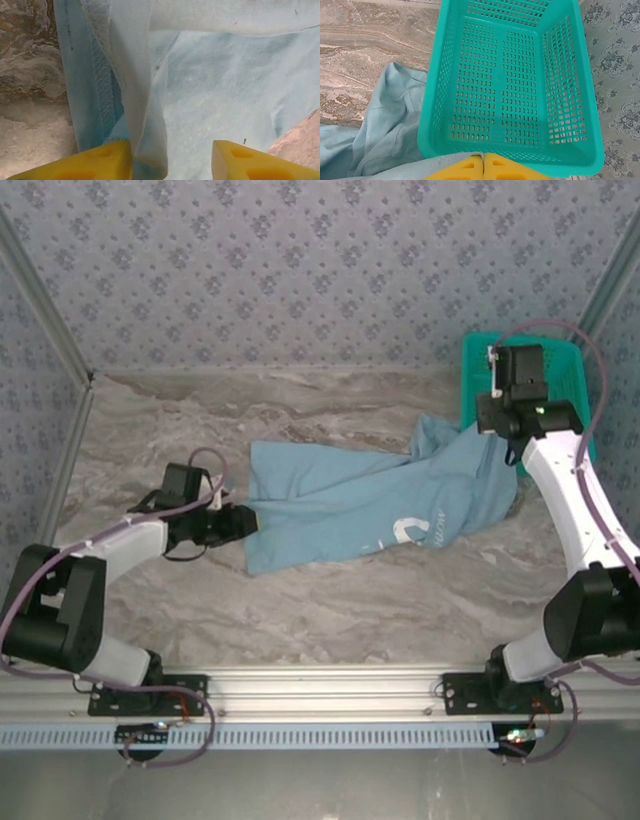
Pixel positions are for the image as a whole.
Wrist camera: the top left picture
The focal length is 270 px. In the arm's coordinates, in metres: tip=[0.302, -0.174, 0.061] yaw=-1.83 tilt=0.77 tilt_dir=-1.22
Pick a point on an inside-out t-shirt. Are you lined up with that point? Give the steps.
Inside-out t-shirt: pixel (239, 75)
Where the gripper would land if lowered vertically: (117, 127)
Gap right in the image ≈ 0.070 m
Gap up in the image ≈ 0.022 m
Image right, in the arm's axes = (cos(yaw), sin(yaw)) = (cos(-1.83), sin(-1.83)) = (-0.256, -0.967)
Image up, in the arm's axes = (-sin(yaw), cos(yaw)) = (0.967, -0.256)
Move = gap right × image right + gap up × image up = 0.070 × (-0.256, -0.967) + 0.022 × (0.967, -0.256) = (0.003, -0.073) m
Target = tip + move = (0.302, -0.174) + (0.003, -0.073) = (0.305, -0.247) m
Length of the move = √(0.003² + (-0.073)²) = 0.073 m
Lined up (within 0.02 m)? 0.073 ≥ 0.02, so no
